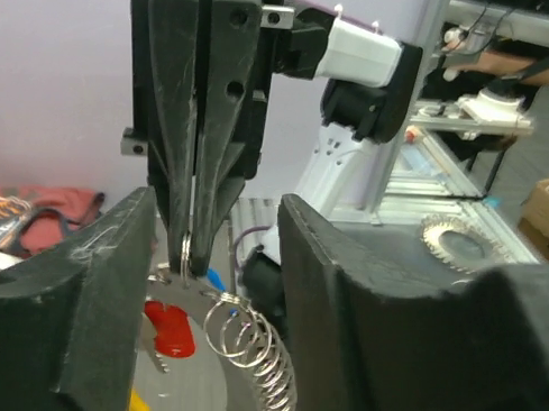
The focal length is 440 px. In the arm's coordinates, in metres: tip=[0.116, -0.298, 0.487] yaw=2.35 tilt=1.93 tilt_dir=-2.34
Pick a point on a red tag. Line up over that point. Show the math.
Red tag: pixel (174, 337)
Where the gripper would land: (208, 293)
Gap right in the picture ≈ -0.013 m
Gap up in the picture ≈ -0.006 m
Picture right, in the arm's axes = (cos(yaw), sin(yaw)) = (cos(2.35), sin(2.35)) = (-0.703, 0.711)
Picture up, in the arm's axes = (-sin(yaw), cos(yaw)) = (-0.711, -0.703)
Move = gap right × picture right + gap up × picture up = -0.013 × (-0.703, 0.711) + (-0.006) × (-0.711, -0.703) = (0.013, -0.005) m
New position = tip + move = (0.116, -0.298) + (0.013, -0.005) = (0.129, -0.303) m
Length of the move = √(0.013² + (-0.005)²) = 0.014 m
Lined up already (within 0.02 m)? 0.014 < 0.02, so yes
